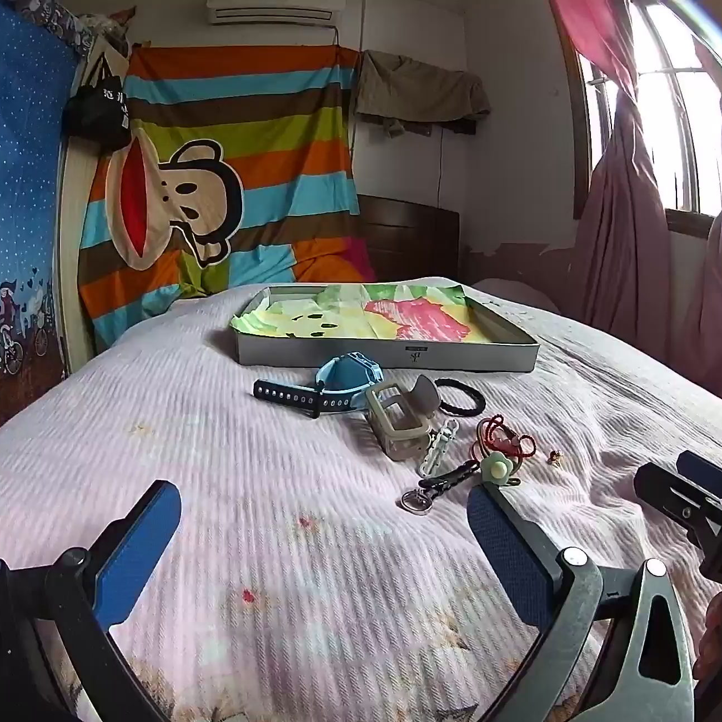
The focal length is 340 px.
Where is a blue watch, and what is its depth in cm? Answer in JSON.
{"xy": [344, 379], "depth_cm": 31.0}
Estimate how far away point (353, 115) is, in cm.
144.6
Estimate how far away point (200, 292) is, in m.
1.280
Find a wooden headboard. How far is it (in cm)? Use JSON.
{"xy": [411, 239], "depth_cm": 172.4}
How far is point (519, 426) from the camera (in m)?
0.268
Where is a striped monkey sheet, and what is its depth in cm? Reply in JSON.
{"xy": [232, 186], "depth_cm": 138.0}
